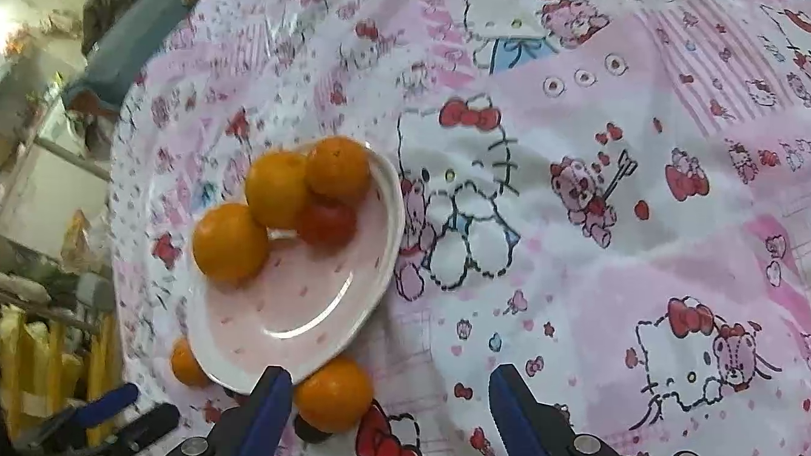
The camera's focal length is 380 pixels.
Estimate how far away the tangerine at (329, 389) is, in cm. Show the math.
Real size: about 3.6 cm
Opposite edges: (316, 371), (355, 424)
Size in pixels = sqrt((355 - 316)^2 + (424 - 371)^2) = 66 px
Distance from the camera = focal length * real size / size in pixels = 380 * 3.6 / 66 = 20.7 cm
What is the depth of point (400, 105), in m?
0.257
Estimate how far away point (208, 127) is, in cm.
41.0
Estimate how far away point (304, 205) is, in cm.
24.9
